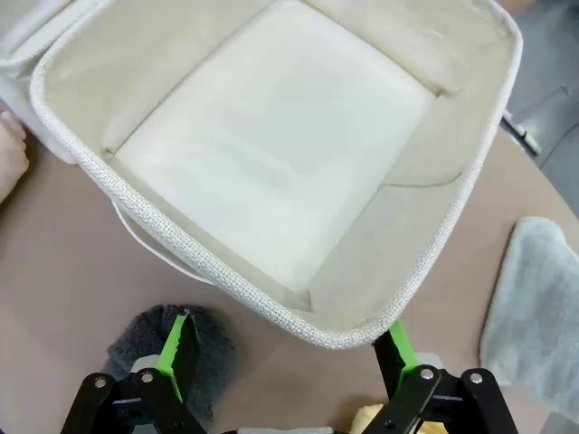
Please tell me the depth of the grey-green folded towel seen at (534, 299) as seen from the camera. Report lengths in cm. 23.2
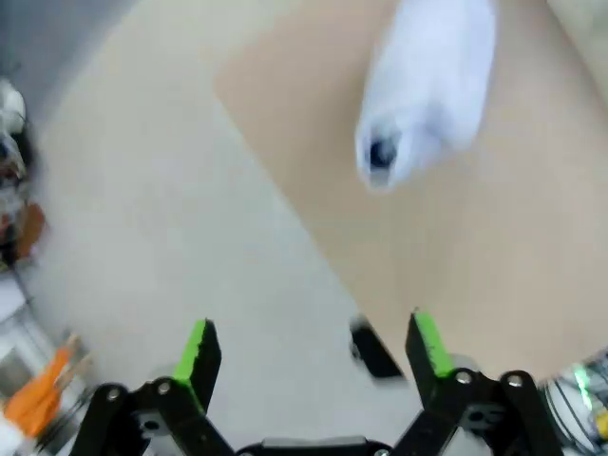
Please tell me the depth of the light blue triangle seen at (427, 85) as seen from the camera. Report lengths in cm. 16.2
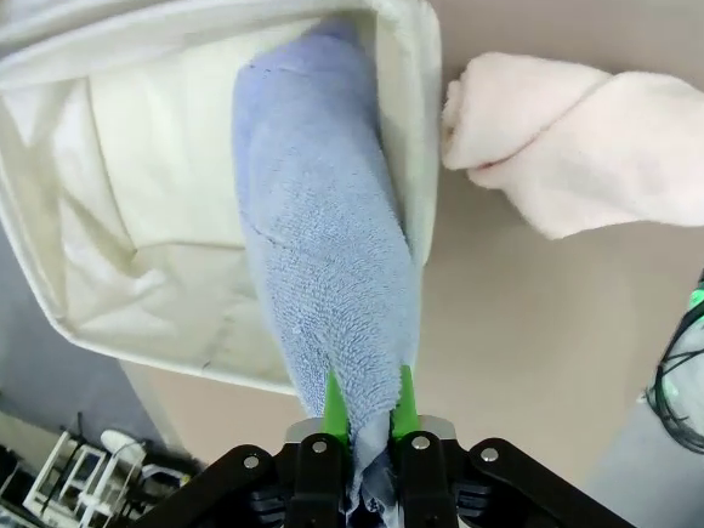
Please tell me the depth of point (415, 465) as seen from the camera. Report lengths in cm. 9.6
